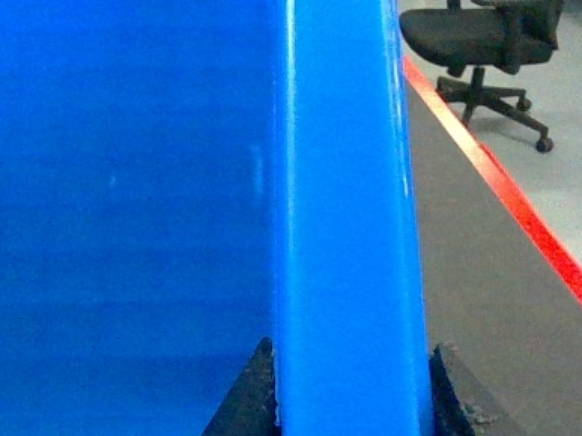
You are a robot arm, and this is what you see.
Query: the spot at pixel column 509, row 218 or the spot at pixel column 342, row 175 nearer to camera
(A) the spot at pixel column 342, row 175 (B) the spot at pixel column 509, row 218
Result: A
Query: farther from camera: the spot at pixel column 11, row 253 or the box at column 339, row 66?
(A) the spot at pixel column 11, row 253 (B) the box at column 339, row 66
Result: A
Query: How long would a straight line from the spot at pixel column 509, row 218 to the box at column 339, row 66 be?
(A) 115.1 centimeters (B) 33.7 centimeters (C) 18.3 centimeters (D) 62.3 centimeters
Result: D
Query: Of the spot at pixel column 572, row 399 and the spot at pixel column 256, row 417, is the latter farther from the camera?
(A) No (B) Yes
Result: A
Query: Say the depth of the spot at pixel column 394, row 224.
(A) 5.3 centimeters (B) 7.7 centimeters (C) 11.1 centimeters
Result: B
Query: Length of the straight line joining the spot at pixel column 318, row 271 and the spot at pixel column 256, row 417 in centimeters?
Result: 2.0 centimeters
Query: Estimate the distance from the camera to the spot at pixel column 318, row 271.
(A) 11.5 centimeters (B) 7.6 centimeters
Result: B
